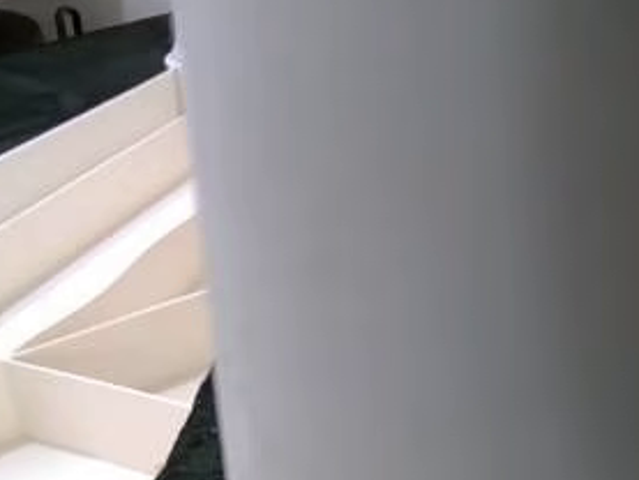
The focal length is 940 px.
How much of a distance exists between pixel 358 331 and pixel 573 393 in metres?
0.01

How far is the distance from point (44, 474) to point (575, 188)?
246mm

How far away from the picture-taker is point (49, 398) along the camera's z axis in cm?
27.4

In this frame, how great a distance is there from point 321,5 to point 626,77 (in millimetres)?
17

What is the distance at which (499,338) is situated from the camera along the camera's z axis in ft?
0.18

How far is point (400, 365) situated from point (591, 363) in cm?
1.2

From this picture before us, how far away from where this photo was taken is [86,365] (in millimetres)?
284

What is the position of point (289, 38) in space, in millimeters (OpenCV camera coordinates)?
(-2, -12, 55)

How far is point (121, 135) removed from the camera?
444 mm

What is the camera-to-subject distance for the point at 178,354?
0.976 feet

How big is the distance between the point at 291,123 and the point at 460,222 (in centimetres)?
1.2

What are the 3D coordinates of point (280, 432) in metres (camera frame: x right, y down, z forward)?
(-0.003, 0.013, 0.064)

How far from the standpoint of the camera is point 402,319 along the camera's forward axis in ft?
0.18

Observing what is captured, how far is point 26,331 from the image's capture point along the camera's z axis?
331mm

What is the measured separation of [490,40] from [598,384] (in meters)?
0.02

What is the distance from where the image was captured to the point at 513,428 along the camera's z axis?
0.181 ft

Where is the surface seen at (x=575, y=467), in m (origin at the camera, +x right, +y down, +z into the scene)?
(0.016, 0.014, 0.055)

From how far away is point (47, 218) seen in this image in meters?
0.38
